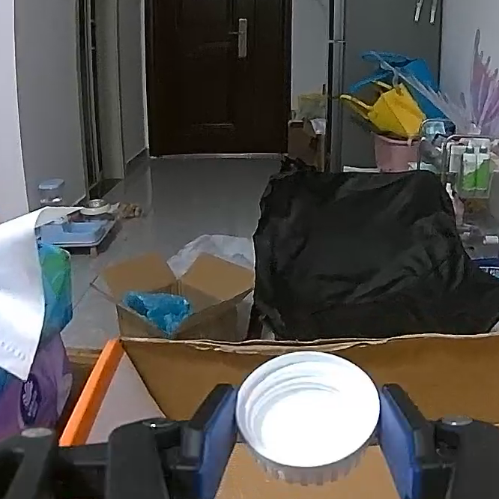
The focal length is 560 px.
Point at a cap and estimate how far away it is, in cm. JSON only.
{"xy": [309, 420], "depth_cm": 13.6}
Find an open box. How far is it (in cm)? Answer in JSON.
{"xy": [386, 360], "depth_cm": 30.0}
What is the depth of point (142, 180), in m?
3.71
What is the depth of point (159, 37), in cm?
408.8
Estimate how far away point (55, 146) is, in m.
2.66
